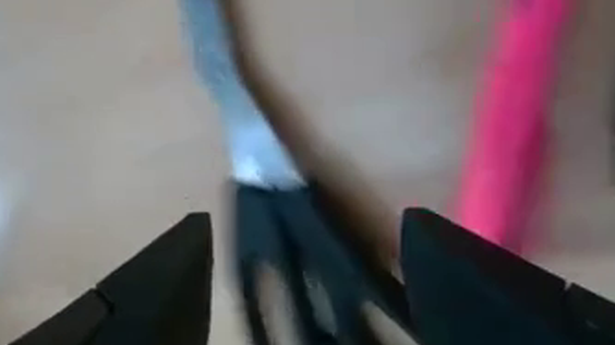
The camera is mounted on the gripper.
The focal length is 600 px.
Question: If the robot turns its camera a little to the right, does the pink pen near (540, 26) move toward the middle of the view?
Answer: Yes

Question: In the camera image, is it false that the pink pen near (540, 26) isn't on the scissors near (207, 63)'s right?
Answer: Yes

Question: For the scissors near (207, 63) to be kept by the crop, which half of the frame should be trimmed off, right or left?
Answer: Right

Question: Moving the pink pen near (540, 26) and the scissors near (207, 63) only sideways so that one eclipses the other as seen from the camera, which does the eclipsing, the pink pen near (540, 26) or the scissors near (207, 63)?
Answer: The pink pen

